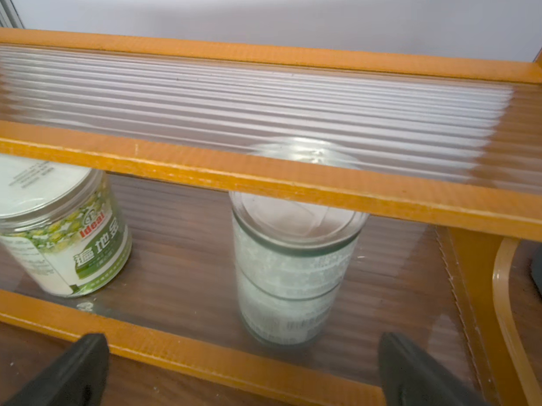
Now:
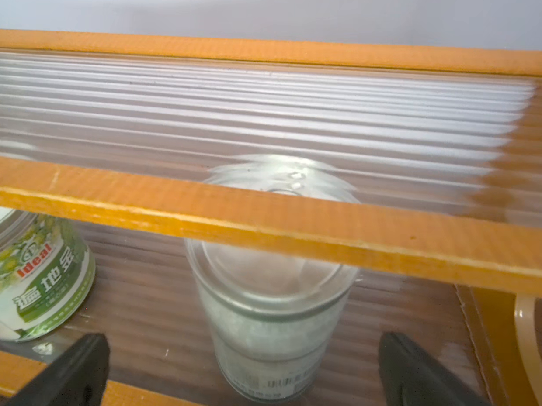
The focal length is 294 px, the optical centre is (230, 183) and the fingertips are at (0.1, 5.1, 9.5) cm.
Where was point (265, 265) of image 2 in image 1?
[292, 218]
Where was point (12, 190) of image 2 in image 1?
[107, 155]
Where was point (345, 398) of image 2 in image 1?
[347, 348]
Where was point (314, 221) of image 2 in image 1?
[333, 179]
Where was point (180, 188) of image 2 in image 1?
[232, 157]
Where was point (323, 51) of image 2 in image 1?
[335, 56]
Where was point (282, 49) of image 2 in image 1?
[302, 54]
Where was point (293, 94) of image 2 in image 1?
[311, 91]
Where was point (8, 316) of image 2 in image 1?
[67, 271]
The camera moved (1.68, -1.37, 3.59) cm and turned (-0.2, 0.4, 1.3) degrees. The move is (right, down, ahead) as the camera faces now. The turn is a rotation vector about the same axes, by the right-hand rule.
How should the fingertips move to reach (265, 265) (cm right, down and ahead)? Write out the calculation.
Same point in image 1: (292, 218)
Lens distortion: small
Corrected for the turn = (292, 218) rotated by (0.2, -0.4, -1.3) degrees = (291, 216)
Parallax in y = 216 - 265 = -49 px
Pixels from centre = 216 - 183 = 33 px
Depth = (focal length * move down - pixels from centre * move ahead) / parallax = (294 * (-1.37) - 33 * 3.59) / (-49) = (-402.78 - 118.47) / (-49) = -521.25 / (-49) = 10.6 cm
Right of the camera: about 1.2 cm
Down from the camera: about 2.7 cm
Offset = (right, down, depth) - fingertips = (1.2, 2.7, 10.6) - (0.1, 5.1, 9.5) = (1.1, -2.4, 1.1) cm
If I closed now, would that point be between the fingertips? no
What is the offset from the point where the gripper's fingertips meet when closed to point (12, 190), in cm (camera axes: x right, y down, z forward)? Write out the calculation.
Same point in image 1: (107, 155)
Lens distortion: small
Corrected for the turn = (107, 155) rotated by (0.2, -0.4, -1.3) degrees = (104, 157)
Parallax in x = 104 - 12 = 92 px
Pixels from centre = 104 - 230 = -126 px
Depth = (focal length * move right - pixels from centre * move ahead) / parallax = (294 * 1.68 - (-126) * 3.59) / 92 = (493.92 - (-452.34)) / 92 = 946.26 / 92 = 10.3 cm
Right of the camera = (x - centre x) * depth / focal length = (12 - 230) * 10.3 / 294 = -7.6 cm
Down from the camera = (y - centre y) * depth / focal length = (190 - 183) * 10.3 / 294 = 0.2 cm
Offset = (right, down, depth) - fingertips = (-7.6, 0.2, 10.3) - (0.1, 5.1, 9.5) = (-7.7, -4.9, 0.8) cm
If I closed now, would that point be between the fingertips? no
